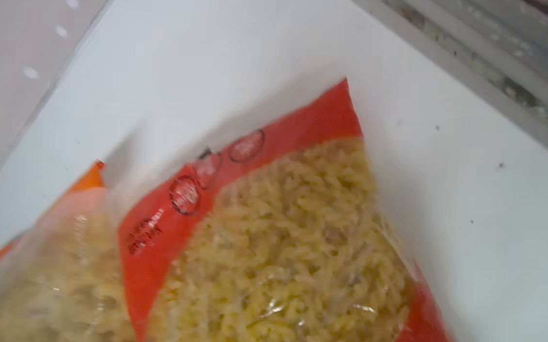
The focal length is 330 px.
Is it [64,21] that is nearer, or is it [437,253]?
[437,253]

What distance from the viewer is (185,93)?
0.27m

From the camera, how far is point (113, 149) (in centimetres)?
29.3

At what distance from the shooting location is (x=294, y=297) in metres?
0.14

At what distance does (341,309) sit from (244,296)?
0.05m

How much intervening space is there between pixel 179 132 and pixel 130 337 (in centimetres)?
13.6

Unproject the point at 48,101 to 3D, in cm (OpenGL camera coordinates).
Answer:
(-21.4, 6.0, -35.7)

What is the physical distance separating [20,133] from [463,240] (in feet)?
1.39

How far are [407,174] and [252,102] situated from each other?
0.12 metres

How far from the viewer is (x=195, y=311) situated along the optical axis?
0.575 ft

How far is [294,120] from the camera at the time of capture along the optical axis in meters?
0.18

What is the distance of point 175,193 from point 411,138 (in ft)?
0.46

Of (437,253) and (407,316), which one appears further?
(437,253)

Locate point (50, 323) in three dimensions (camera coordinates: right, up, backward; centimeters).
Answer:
(-13.7, -9.1, -21.8)

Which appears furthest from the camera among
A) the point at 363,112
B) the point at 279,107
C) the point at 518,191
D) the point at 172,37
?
the point at 172,37

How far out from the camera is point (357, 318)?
0.13 meters

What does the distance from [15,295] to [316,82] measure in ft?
0.77

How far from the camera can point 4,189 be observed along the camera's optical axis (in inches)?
14.12

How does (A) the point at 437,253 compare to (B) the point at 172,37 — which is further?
(B) the point at 172,37

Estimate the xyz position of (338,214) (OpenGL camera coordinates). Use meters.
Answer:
(0.030, -0.019, -0.145)

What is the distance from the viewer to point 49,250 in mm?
229

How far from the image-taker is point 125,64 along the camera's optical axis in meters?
0.31

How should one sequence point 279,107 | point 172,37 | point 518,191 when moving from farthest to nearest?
point 172,37
point 279,107
point 518,191
